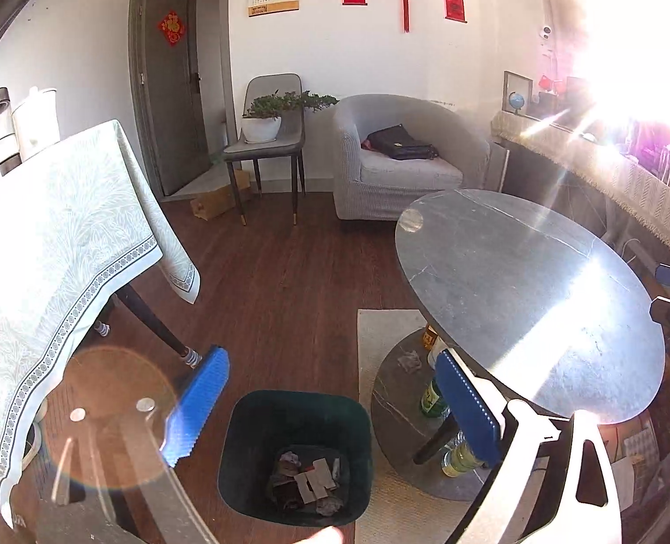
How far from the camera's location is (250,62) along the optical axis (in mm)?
1255

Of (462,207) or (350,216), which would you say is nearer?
(462,207)

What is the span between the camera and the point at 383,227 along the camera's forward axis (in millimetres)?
1404

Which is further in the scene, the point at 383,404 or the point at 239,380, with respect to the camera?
the point at 239,380

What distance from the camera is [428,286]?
0.837ft

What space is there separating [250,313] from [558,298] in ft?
2.968

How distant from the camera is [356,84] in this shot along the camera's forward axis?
1.343 meters

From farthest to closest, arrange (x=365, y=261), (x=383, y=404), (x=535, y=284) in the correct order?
(x=365, y=261) > (x=383, y=404) > (x=535, y=284)

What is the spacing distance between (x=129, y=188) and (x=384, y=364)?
65.8cm

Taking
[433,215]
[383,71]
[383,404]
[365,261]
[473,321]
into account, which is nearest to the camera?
[473,321]

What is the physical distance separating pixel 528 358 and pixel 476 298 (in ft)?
0.268

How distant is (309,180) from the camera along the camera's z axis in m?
1.741

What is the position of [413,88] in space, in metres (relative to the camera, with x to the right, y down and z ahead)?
(0.486, -1.119, 1.325)

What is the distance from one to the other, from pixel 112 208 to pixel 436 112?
1.504 metres

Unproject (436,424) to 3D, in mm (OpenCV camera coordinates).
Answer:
(219, 325, 482)

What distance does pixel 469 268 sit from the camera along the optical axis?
0.278 metres

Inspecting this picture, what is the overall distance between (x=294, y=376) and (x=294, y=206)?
3.023 feet

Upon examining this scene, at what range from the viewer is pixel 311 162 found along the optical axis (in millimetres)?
1665

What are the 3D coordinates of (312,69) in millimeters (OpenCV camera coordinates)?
(-131, -1219, 1292)

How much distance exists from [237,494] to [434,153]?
59.19 inches

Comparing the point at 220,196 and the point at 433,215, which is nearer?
the point at 433,215

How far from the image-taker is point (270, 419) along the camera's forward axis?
0.462 meters

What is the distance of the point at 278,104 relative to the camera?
3.573 feet
